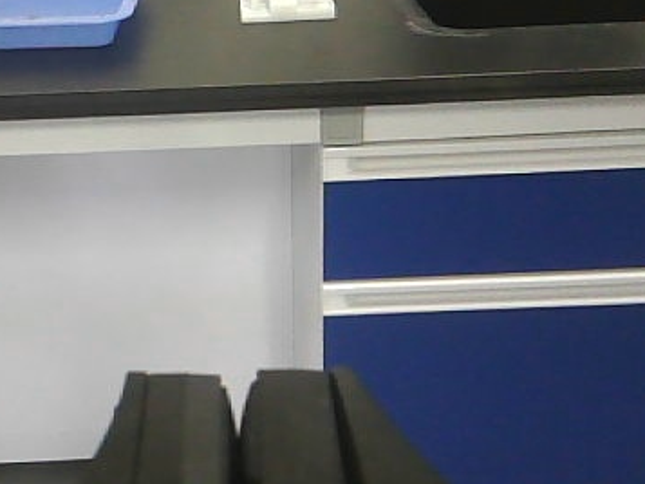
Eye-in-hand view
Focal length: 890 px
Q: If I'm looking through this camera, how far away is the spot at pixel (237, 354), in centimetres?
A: About 133.6 centimetres.
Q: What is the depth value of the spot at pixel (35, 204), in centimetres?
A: About 118.9 centimetres.
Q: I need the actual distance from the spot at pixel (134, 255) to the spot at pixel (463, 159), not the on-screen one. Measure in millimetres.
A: About 582 millimetres.
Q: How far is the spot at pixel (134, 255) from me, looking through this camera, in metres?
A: About 1.241 metres.
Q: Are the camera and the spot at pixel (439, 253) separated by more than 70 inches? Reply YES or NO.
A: NO.
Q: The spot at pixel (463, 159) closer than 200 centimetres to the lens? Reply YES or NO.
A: YES.
